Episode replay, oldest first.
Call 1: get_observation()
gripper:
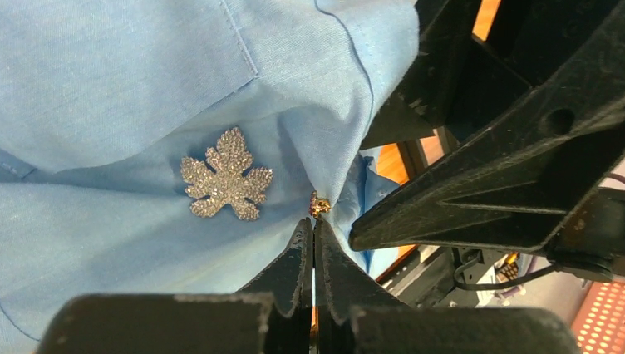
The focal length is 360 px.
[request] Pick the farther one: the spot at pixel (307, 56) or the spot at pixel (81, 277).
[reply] the spot at pixel (81, 277)
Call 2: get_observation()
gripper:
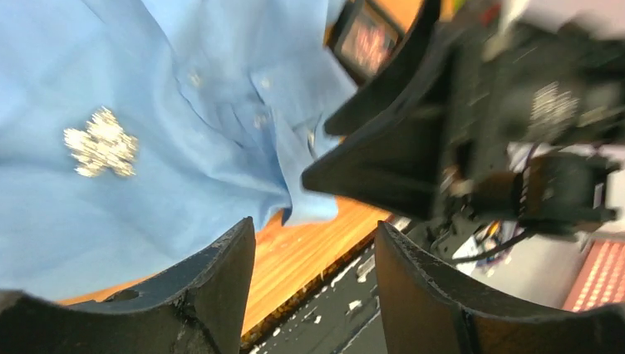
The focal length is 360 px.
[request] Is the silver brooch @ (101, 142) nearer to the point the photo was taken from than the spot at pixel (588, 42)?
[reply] no
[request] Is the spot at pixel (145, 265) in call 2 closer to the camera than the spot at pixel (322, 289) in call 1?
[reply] no
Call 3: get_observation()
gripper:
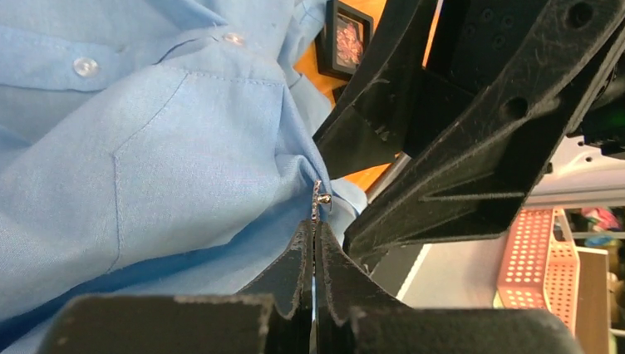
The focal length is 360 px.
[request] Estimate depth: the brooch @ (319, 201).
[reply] 0.150 metres
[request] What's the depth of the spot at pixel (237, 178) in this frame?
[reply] 0.145 metres
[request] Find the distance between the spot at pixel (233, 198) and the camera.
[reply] 0.142 metres
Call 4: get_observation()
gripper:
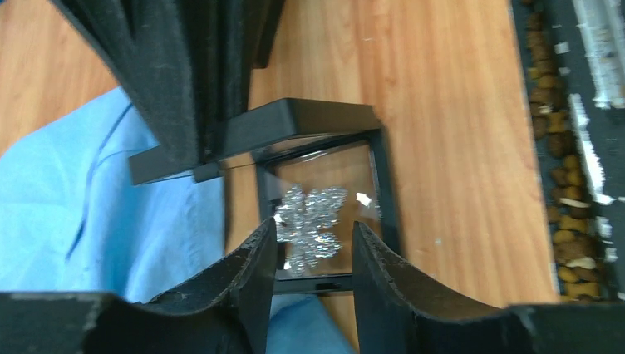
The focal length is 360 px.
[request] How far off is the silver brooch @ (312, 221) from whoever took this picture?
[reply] 0.171 metres
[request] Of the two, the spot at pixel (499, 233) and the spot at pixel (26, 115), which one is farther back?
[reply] the spot at pixel (26, 115)
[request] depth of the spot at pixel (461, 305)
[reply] 0.068 metres
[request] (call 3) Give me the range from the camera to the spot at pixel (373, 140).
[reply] 0.183 metres
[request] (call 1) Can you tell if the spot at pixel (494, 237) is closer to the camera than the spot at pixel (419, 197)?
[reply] no
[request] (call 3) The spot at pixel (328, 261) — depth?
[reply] 0.099 metres
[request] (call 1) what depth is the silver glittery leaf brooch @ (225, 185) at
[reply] 0.185 metres
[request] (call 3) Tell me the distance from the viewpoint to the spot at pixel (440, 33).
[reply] 0.169 metres
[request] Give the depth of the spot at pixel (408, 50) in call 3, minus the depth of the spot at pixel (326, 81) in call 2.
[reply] -0.140 metres
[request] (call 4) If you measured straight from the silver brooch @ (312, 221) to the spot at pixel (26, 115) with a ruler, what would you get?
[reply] 0.347 metres
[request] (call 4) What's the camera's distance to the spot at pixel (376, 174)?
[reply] 0.163 metres
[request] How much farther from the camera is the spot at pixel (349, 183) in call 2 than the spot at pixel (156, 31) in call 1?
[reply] 0.068 metres
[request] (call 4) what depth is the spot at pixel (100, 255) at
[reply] 0.180 metres
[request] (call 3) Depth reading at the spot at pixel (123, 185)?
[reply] 0.133 metres
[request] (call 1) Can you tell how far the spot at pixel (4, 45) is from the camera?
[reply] 0.122 metres
